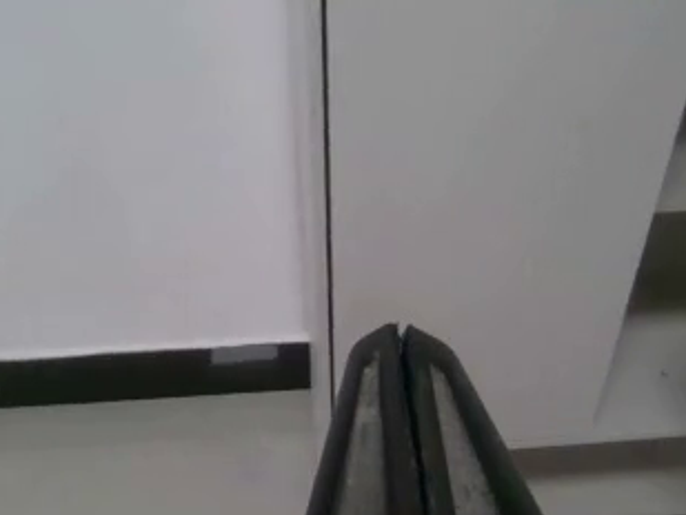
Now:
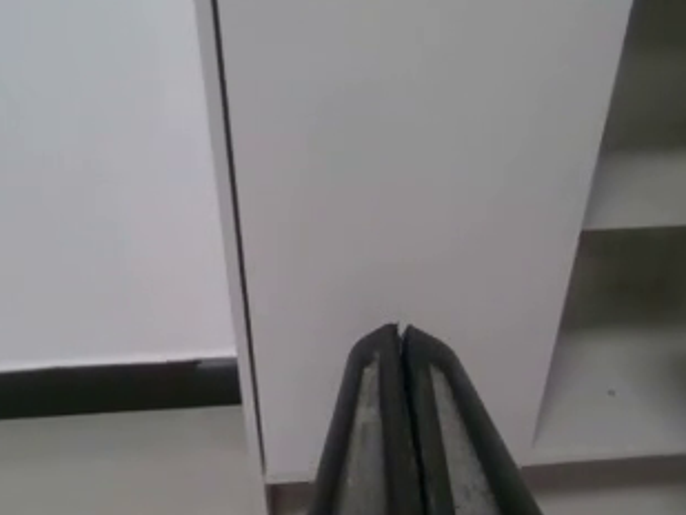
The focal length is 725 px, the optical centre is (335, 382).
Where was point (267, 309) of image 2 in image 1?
[350, 290]
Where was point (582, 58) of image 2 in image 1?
[668, 44]
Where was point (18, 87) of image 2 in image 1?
[90, 76]
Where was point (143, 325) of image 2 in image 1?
[200, 311]
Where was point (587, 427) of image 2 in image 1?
[643, 407]
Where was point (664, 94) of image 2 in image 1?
out of view
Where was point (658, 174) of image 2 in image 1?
out of view
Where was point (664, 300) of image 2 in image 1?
out of view
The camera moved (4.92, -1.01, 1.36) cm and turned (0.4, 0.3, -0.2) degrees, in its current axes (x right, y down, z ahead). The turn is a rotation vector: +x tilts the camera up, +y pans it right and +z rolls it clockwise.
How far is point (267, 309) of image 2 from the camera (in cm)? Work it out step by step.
Match in image 1: (350, 290)
Lens distortion: small
With the camera's turn undone = (350, 290) rotated by (-0.4, -0.3, 0.2) degrees = (347, 295)
Parallax in x = 347 - 267 = 80 px
Pixels from centre = 347 - 335 = 12 px
Depth = (focal length · move right - pixels from centre · move ahead) / parallax = (725 · 4.92 - 12 · 1.36) / 80 = (3567 - 16.32) / 80 = 3550.68 / 80 = 44.4 cm
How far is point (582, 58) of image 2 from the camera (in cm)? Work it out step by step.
Match in image 1: (668, 44)
Lens distortion: small
With the camera's turn undone = (668, 44) rotated by (-0.4, -0.3, 0.2) degrees = (664, 52)
Parallax in x = 664 - 582 = 82 px
Pixels from centre = 664 - 335 = 329 px
Depth = (focal length · move right - pixels from centre · move ahead) / parallax = (725 · 4.92 - 329 · 1.36) / 82 = (3567 - 447.44) / 82 = 3119.56 / 82 = 38.0 cm
